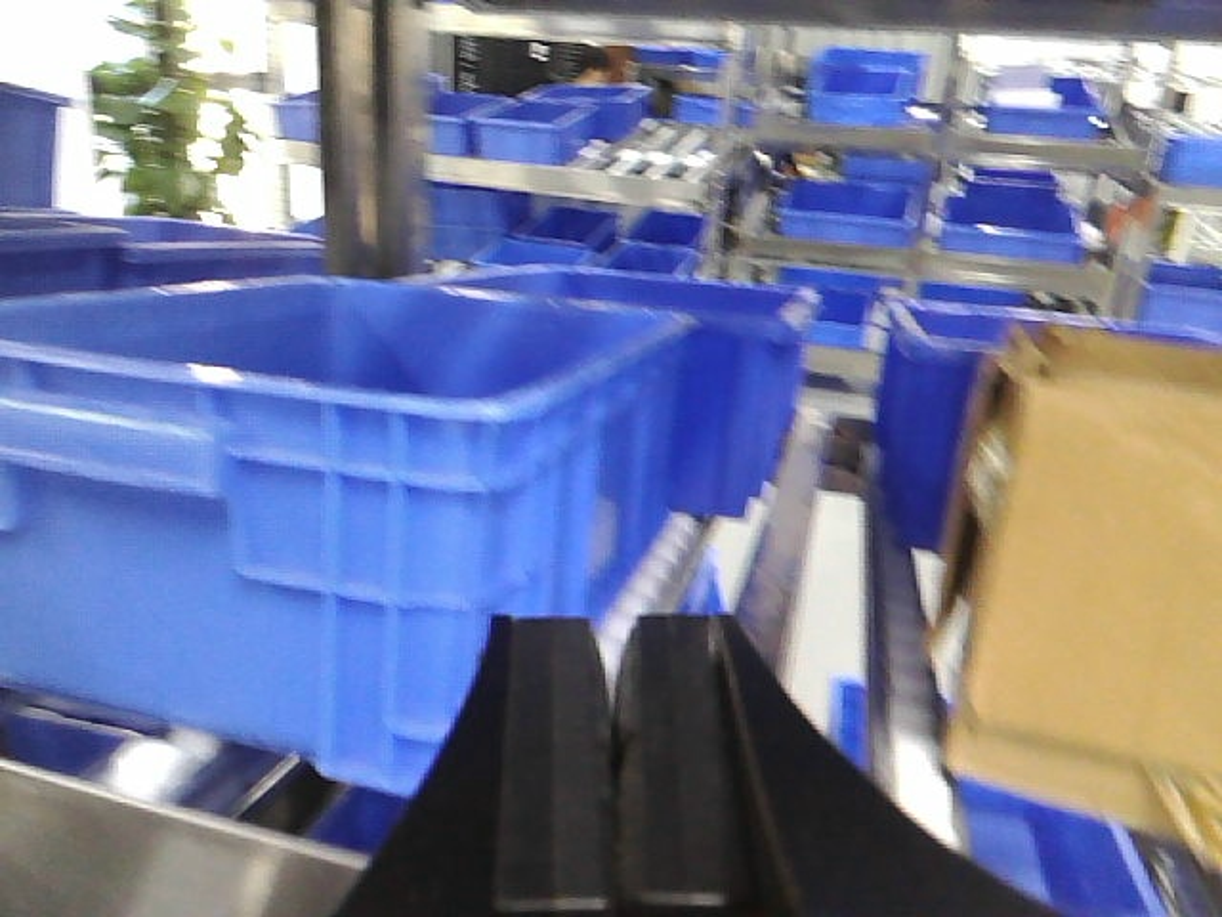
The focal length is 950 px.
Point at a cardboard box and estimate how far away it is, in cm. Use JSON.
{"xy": [1083, 530], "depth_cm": 41.0}
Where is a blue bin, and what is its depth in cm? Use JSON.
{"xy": [27, 113], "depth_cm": 126.8}
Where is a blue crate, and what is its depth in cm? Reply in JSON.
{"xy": [294, 482], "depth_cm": 37.2}
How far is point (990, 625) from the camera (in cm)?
43.0
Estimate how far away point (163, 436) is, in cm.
36.3
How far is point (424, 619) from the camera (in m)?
0.38
